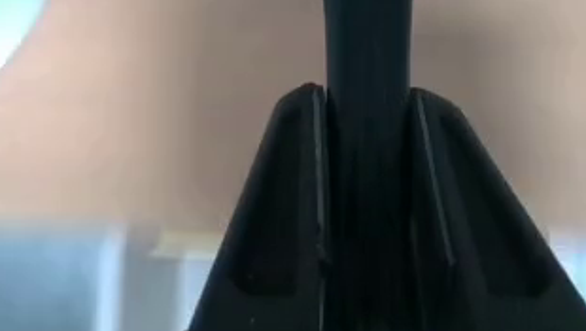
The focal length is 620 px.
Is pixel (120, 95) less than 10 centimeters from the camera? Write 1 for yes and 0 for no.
0
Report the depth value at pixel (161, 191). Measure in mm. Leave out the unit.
220
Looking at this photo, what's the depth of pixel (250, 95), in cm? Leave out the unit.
22.0
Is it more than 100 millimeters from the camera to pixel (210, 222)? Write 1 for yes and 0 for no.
1
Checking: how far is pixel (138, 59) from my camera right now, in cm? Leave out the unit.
22.9
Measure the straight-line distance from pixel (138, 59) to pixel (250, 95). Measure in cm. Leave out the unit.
4.5
